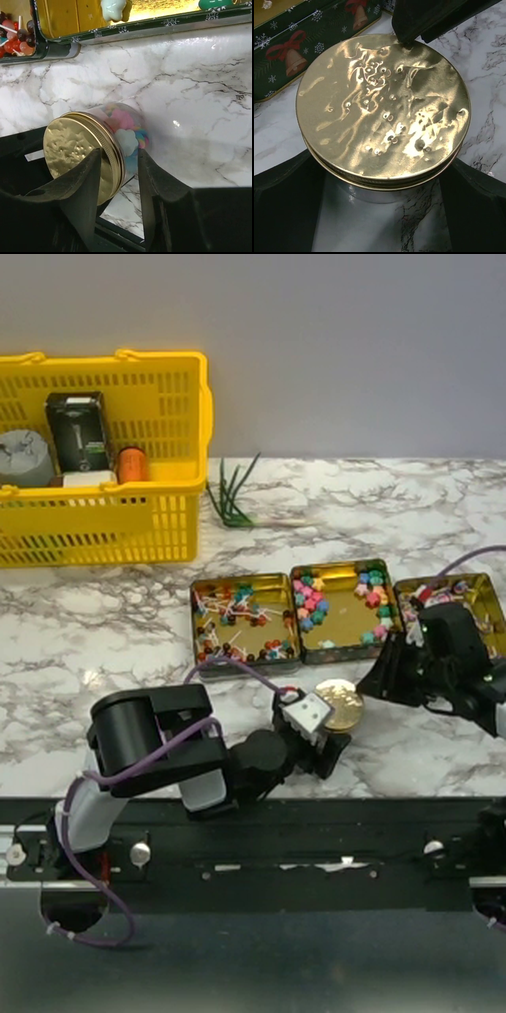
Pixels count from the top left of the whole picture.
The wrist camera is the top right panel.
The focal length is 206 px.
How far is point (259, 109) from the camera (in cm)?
16.4
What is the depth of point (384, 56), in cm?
10.7
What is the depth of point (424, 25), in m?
0.10
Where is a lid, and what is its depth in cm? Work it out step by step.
Position in the image: (383, 105)
Endpoints: (305, 73), (459, 149)
Size in the image = √((459 − 305)² + (149 − 73)²) = 172 px
True size ≈ 7.9 cm
Depth = focal length × true size ÷ size in the image = 206 × 7.9 ÷ 172 = 9.5 cm
